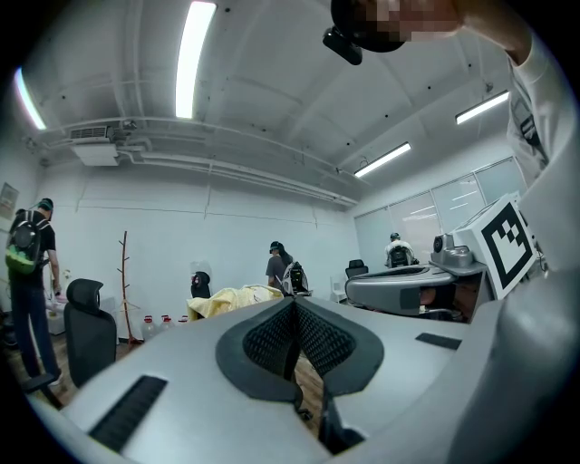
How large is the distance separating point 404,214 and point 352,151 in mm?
1917

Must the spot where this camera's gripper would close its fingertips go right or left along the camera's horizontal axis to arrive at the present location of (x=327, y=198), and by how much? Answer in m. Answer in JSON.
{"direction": "right", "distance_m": 0.898}

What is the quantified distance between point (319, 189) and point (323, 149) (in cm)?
108.6

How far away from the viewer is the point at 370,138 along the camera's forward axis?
2.346 meters

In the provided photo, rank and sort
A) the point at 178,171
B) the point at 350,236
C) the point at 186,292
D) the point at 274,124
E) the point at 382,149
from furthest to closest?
the point at 350,236, the point at 382,149, the point at 274,124, the point at 178,171, the point at 186,292

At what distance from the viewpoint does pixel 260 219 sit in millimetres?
2608

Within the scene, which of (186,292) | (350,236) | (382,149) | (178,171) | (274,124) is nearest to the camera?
(186,292)

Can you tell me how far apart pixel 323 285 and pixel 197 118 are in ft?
13.561

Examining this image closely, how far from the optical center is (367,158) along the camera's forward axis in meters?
3.001

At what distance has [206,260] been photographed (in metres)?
1.924

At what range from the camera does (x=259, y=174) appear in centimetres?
218.4

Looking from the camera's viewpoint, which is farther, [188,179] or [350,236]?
[350,236]

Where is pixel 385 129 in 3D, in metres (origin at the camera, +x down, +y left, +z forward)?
(-2.060, -1.896, 2.032)

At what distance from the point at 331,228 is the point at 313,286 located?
1605 mm

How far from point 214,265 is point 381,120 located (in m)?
4.188

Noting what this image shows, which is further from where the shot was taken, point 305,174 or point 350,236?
point 350,236

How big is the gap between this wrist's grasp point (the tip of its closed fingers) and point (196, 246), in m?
2.329

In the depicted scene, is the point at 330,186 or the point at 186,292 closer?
the point at 186,292

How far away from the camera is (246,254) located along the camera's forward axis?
2.314m

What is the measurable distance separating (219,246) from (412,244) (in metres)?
3.923

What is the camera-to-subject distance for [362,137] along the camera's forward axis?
2.488 m

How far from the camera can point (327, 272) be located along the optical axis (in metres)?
3.166

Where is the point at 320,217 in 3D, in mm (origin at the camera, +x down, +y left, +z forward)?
(-378, -763, 3497)

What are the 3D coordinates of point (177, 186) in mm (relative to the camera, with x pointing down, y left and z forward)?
(-773, 1936, 1869)

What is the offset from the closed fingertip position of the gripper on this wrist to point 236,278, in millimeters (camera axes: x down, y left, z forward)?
(731, 920, 2004)

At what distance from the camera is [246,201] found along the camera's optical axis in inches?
100.20

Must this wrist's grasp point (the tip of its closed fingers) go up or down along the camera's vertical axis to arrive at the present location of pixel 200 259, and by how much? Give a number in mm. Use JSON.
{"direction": "down", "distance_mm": 385}
